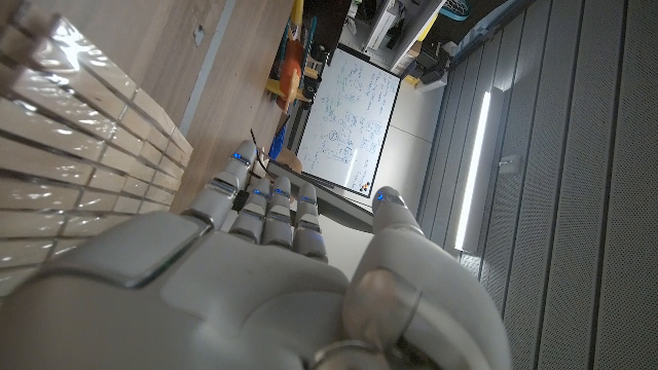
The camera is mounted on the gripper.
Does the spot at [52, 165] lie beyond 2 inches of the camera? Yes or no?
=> yes
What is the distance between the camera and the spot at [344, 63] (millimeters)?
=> 2189
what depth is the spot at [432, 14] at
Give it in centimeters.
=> 173.9
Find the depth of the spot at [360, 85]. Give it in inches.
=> 86.7
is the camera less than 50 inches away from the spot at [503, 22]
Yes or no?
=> no
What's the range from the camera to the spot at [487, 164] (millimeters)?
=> 1779
